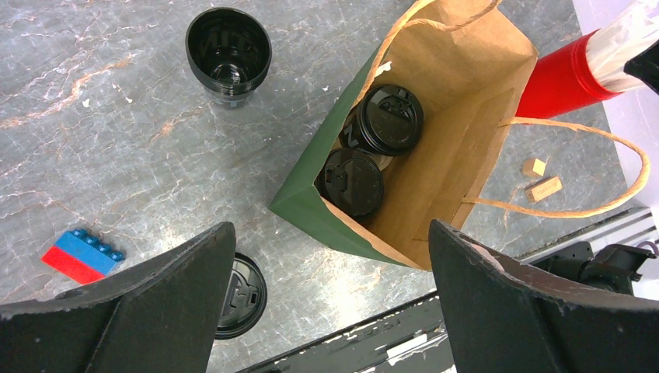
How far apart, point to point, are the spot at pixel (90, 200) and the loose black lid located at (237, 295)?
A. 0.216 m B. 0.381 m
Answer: A
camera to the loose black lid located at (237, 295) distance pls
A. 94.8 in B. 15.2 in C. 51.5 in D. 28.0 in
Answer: B
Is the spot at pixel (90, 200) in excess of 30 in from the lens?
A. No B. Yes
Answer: A
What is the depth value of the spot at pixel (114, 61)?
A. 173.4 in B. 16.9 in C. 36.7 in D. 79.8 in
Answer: B
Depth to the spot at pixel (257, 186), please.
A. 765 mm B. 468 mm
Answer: B
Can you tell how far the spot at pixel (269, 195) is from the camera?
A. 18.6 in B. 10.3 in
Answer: A
